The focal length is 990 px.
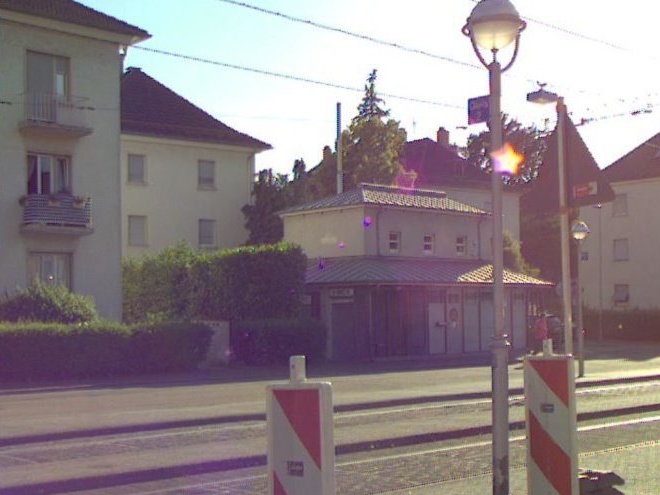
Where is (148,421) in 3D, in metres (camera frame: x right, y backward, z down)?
(-2.66, -14.26, 2.45)

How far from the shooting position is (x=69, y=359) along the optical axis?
2436cm

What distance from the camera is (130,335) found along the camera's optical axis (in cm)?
2578

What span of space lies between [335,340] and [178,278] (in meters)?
5.87

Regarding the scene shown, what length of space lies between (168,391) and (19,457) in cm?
932

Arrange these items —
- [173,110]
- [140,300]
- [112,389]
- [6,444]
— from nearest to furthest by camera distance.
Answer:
1. [6,444]
2. [112,389]
3. [140,300]
4. [173,110]

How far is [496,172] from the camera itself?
7586 millimetres

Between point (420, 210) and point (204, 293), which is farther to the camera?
point (420, 210)

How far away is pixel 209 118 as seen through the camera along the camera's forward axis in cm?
5186

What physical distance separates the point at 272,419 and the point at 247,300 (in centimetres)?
1681

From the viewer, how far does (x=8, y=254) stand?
2822cm

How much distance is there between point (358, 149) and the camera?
209 feet

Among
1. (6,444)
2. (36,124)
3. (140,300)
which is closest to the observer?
(6,444)

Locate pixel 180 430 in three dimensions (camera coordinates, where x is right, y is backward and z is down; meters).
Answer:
(-2.14, -13.91, 2.50)

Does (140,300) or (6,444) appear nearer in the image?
(6,444)

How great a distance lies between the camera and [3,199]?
28175 millimetres

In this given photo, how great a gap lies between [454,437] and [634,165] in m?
58.5

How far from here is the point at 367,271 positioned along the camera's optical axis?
3289 centimetres

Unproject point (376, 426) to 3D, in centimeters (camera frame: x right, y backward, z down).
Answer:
(58, -1283, 223)

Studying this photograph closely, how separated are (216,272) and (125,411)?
17.5 m

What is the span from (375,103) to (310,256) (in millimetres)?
36454

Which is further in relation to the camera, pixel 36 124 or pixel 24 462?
pixel 36 124

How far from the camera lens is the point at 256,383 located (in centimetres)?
2241
